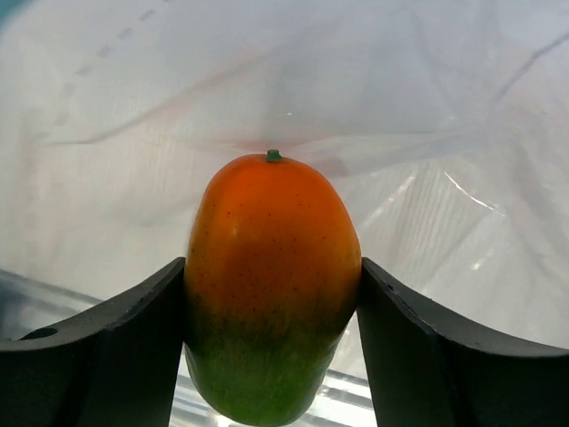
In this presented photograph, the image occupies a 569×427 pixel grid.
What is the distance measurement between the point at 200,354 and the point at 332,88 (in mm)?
191

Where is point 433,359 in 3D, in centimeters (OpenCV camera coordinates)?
(3.0, 3.0, 7.2)

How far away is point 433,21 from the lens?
0.748 ft

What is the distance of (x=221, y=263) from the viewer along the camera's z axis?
0.107 meters

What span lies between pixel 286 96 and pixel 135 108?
111 millimetres

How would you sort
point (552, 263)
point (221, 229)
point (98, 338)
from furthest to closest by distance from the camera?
point (552, 263) → point (221, 229) → point (98, 338)

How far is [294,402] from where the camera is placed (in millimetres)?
124

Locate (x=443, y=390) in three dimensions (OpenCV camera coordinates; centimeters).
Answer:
(3.0, 3.4, 6.8)

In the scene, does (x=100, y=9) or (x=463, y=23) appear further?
(x=100, y=9)

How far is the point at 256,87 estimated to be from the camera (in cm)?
24.8

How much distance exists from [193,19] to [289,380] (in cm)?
23.6

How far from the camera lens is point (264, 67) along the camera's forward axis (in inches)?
9.64

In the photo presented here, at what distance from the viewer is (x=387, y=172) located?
0.814 feet

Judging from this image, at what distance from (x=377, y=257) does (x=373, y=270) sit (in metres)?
0.140

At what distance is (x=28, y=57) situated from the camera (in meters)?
0.261

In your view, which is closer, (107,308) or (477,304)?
(107,308)

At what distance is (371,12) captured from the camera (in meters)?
0.231

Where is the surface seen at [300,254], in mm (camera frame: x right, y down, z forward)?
(5, 12, 107)

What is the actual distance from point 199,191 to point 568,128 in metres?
0.253

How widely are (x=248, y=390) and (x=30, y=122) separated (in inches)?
10.64

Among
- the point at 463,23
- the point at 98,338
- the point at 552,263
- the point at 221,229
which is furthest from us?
the point at 552,263

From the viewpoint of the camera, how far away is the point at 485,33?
226 mm

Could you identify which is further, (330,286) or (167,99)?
(167,99)
